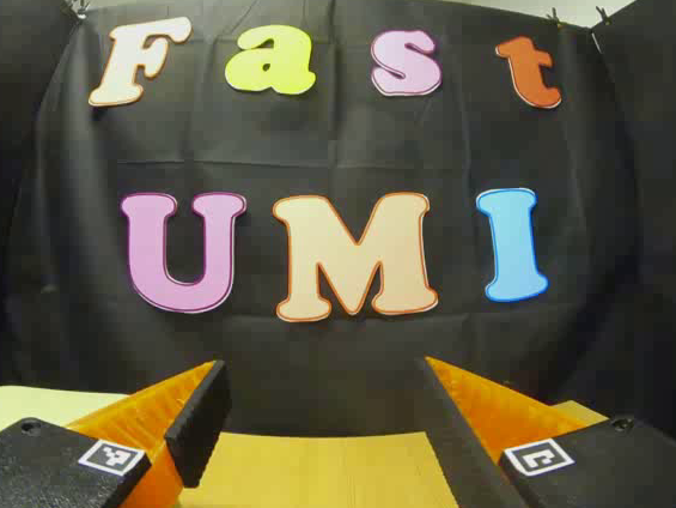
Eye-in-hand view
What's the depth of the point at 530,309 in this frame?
0.739 meters
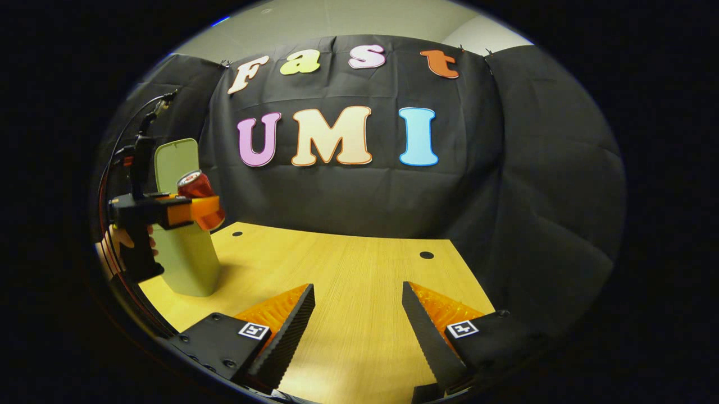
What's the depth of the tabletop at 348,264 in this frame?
0.579 meters
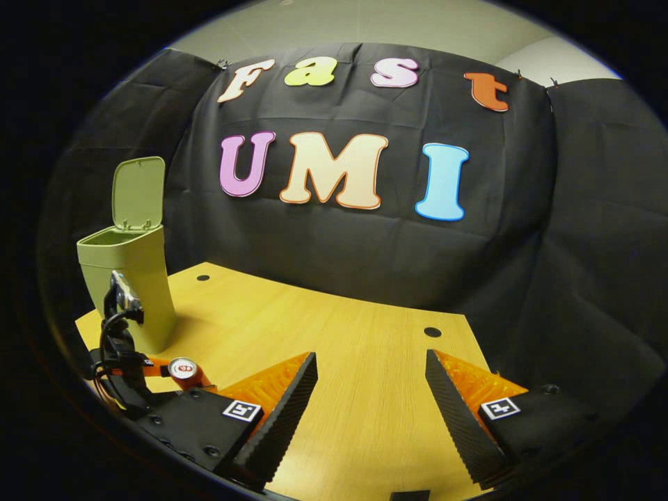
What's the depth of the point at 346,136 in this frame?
0.690 meters
